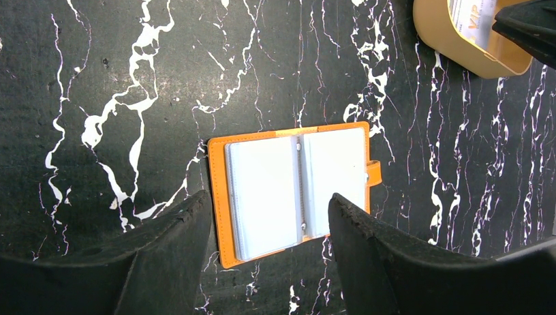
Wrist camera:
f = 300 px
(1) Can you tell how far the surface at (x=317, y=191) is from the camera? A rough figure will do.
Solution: 0.26 meters
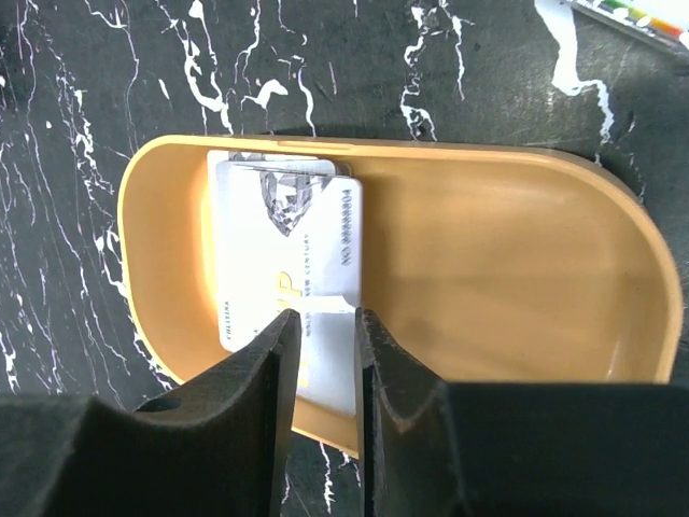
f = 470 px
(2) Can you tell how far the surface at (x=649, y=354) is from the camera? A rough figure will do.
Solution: 0.11 meters
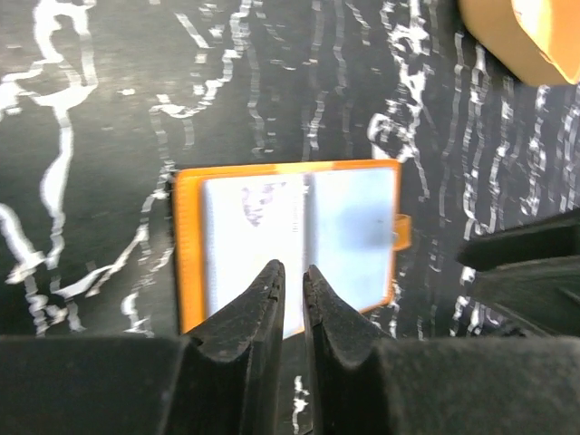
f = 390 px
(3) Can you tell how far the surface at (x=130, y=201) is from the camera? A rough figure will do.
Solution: 0.17 meters
